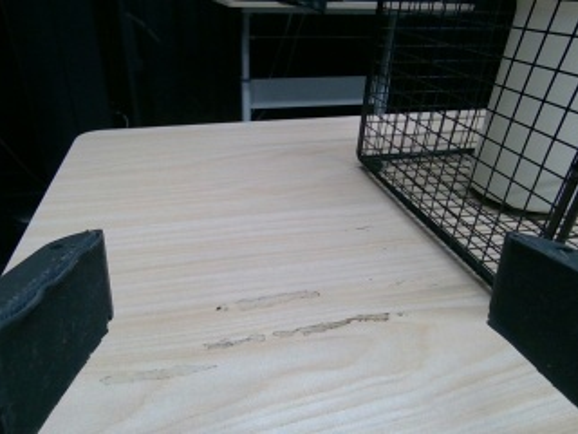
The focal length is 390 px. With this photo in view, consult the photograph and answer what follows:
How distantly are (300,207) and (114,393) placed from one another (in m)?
0.196

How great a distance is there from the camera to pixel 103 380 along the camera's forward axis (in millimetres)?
171

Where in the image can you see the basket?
(459,154)

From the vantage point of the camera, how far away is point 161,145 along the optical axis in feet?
1.441

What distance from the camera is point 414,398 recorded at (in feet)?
0.559

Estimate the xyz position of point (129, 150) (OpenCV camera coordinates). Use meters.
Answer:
(-0.177, -0.073, 0.424)

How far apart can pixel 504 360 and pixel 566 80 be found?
0.674 ft

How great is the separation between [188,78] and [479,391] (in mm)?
1986

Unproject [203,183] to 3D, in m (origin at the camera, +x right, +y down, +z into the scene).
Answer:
(-0.079, -0.031, 0.355)

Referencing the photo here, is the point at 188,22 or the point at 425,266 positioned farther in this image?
the point at 188,22

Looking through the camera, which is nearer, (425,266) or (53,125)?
(425,266)

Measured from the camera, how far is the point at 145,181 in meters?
0.355

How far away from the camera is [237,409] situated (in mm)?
162

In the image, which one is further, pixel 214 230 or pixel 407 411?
pixel 214 230

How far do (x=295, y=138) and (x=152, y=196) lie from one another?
19.6 centimetres

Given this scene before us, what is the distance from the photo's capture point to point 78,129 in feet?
4.297

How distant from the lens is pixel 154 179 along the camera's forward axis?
361 mm

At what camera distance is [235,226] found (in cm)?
29.2
